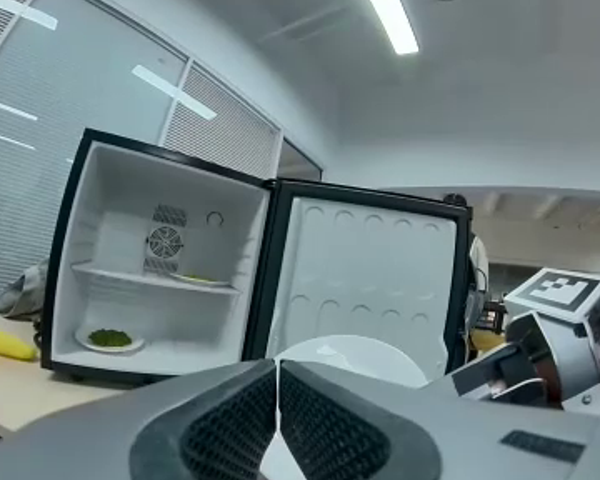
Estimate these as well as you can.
Prompt: How far is the spot at (399, 114) from where the picture was taken? Roughly is fine.
Response: 279cm.

Prompt: For this image, determine the depth of the spot at (135, 302). Roughly is fine.
Response: 56cm.

Prompt: In this picture, how far from the camera is the spot at (264, 277)? Roughly is fine.
Response: 49cm.

Prompt: I'm trying to figure out if the spot at (424, 335) or the spot at (447, 74) is closer to the camera. Which?
Response: The spot at (424, 335).

Prompt: how far away is the spot at (135, 302) from the spot at (447, 74)
Roughly is fine.
Response: 360cm.

